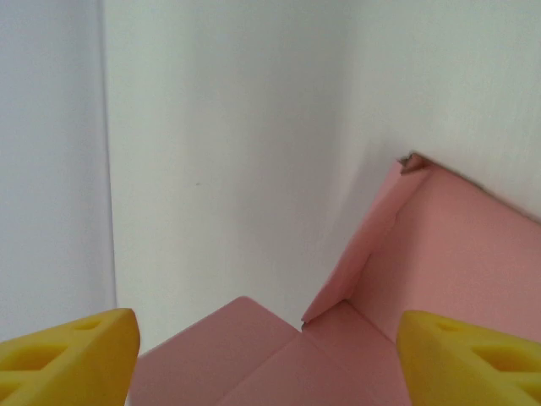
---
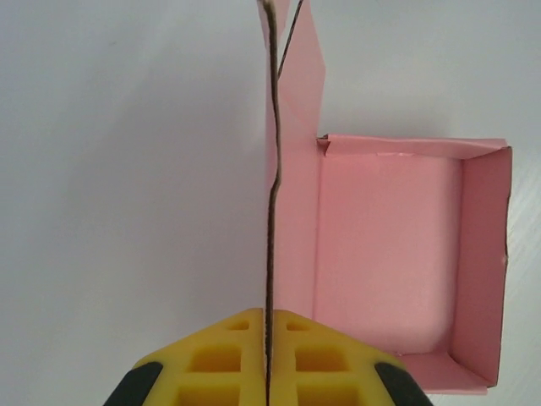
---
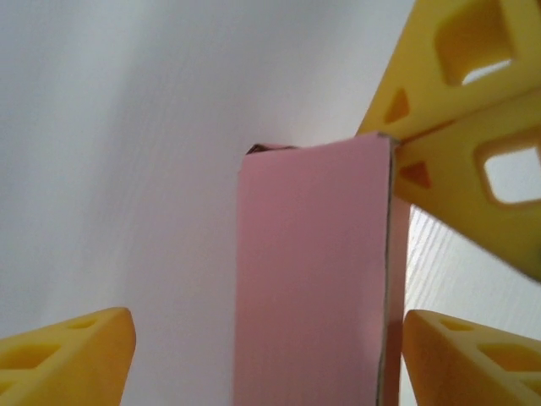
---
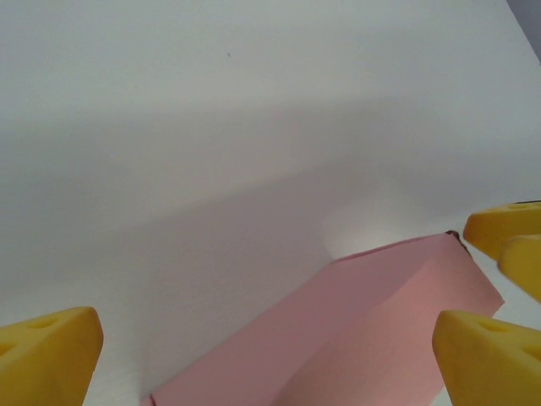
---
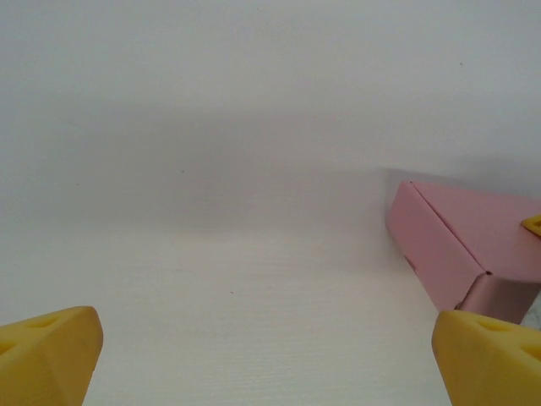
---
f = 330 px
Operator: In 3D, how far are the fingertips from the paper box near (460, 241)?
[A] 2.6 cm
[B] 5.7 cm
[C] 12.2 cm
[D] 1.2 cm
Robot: [C]
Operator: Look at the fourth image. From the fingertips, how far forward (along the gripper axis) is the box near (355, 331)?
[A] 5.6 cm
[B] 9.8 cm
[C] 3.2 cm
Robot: [C]
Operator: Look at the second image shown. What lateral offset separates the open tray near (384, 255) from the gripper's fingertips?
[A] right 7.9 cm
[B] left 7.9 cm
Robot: [A]
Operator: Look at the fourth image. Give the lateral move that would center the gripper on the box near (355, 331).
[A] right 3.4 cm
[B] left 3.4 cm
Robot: [A]
